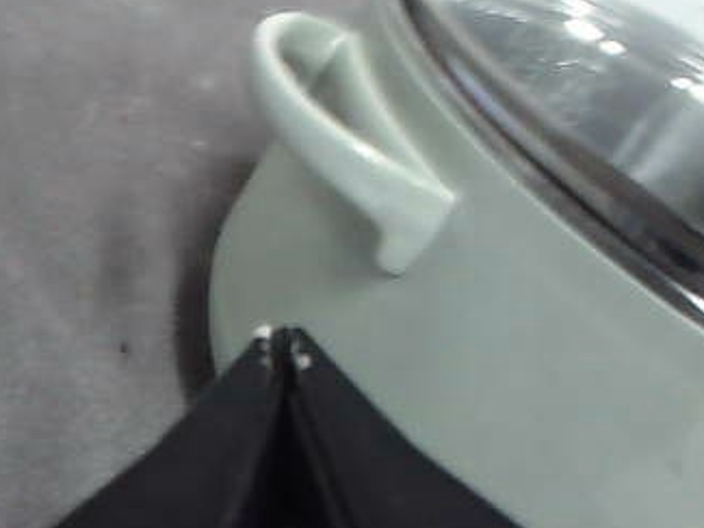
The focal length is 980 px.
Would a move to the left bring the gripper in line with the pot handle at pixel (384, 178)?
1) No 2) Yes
1) No
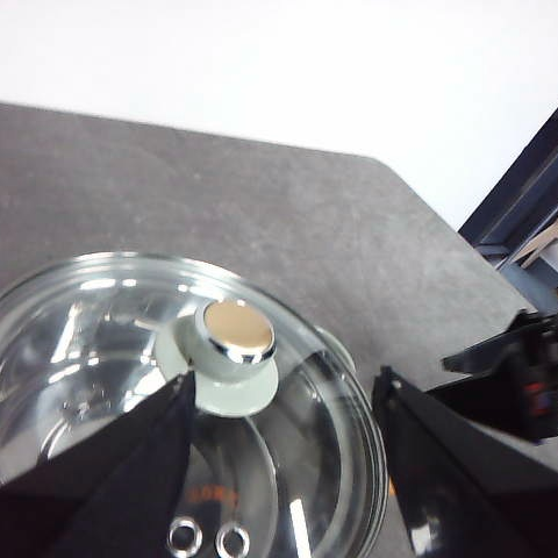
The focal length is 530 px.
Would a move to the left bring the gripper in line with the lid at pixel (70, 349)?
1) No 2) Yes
2) Yes
